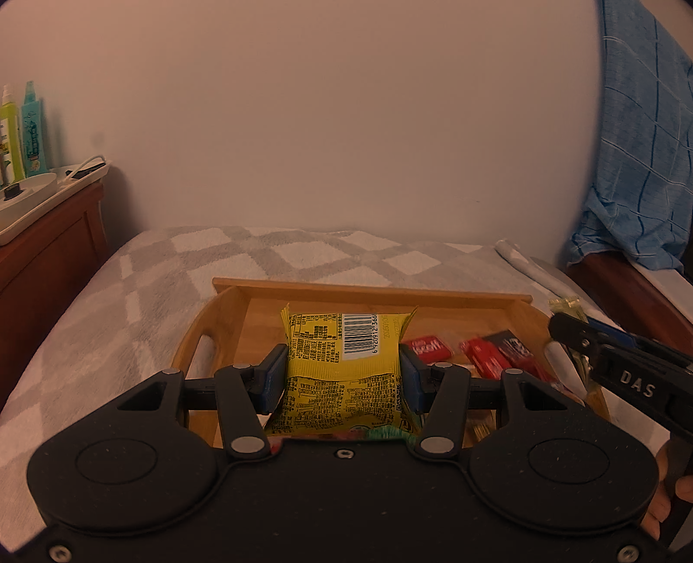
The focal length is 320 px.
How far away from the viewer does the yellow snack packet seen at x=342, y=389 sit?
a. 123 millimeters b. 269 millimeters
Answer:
a. 123 millimeters
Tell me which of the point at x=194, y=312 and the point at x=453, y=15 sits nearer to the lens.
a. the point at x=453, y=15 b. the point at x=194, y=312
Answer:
b. the point at x=194, y=312
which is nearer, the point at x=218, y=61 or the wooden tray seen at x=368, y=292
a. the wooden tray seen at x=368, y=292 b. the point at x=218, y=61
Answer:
a. the wooden tray seen at x=368, y=292
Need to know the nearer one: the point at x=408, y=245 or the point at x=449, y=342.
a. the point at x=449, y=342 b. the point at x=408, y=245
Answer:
a. the point at x=449, y=342
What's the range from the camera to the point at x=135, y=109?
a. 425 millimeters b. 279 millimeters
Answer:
a. 425 millimeters
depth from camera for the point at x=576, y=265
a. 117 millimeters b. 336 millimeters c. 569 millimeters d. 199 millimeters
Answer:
c. 569 millimeters
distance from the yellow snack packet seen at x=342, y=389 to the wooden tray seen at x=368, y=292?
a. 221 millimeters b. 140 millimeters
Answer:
a. 221 millimeters
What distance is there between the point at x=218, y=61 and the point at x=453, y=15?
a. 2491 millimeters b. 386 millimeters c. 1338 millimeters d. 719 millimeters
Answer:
b. 386 millimeters
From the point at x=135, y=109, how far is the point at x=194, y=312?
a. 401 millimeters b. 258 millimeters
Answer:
a. 401 millimeters
